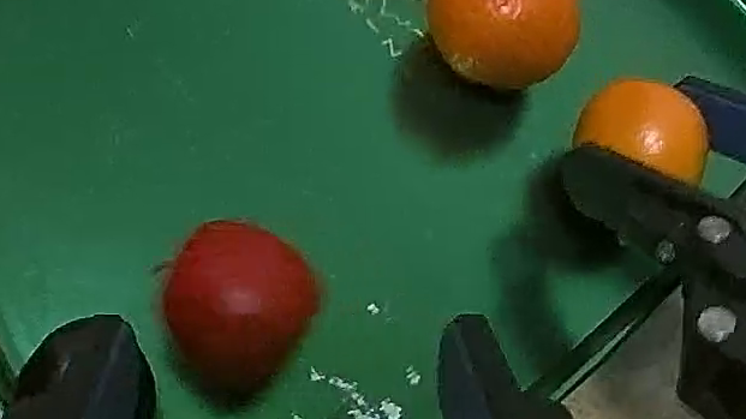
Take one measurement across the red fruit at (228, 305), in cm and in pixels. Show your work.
Real span ≈ 3.1 cm
Endpoints: (169, 261), (292, 354)
Span in pixels = √((292 - 169)² + (354 - 261)²) = 154 px
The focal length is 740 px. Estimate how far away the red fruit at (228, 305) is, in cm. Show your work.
Distance from the camera = focal length × real span / span in pixels = 740 × 3.1 / 154 = 14.9 cm
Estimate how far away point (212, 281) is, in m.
0.141
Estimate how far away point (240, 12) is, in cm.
21.5
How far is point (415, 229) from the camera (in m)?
0.185
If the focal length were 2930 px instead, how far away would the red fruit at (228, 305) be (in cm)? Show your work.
Distance from the camera = focal length × real span / span in pixels = 2930 × 3.1 / 154 = 59.0 cm
